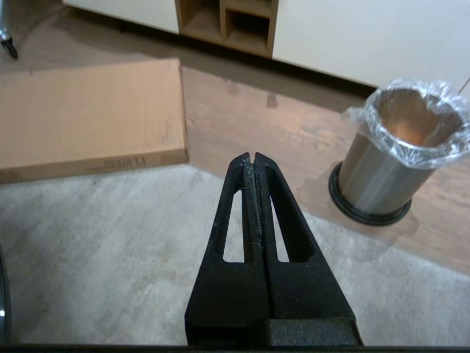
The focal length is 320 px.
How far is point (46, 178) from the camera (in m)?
0.99
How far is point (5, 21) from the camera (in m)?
1.28
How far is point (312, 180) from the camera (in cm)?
98.0
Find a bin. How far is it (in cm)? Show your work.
Location: (423, 129)
Edge pixels: (331, 197), (460, 97)
Apparent size = sqrt((460 - 331)**2 + (197 - 97)**2) = 163 px
True size ~ 38.6 cm
Distance = focal length * true size / apparent size = 320 * 38.6 / 163 = 75.8 cm
